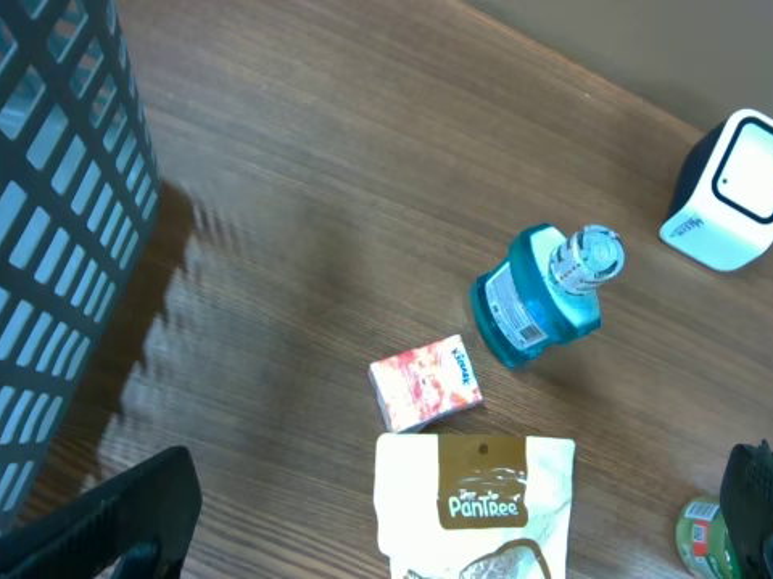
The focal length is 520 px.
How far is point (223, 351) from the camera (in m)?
0.379
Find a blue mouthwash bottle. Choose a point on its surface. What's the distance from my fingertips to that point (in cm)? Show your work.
Where the fingertips would meet: at (457, 475), depth ≈ 9.5 cm
Blue mouthwash bottle: at (535, 296), depth ≈ 32.0 cm
Forward = object depth - fingertip depth = 32.0 - 9.5 = 22.5 cm
Right of the fingertips ≈ 4.5 cm
Down from the fingertips ≈ -3.0 cm
Distance = sqrt(forward^2 + right^2 + down^2) = sqrt(22.5^2 + 4.5^2 + (-3.0)^2) = 23.1 cm
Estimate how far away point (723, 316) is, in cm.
50.5
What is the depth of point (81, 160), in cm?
23.9
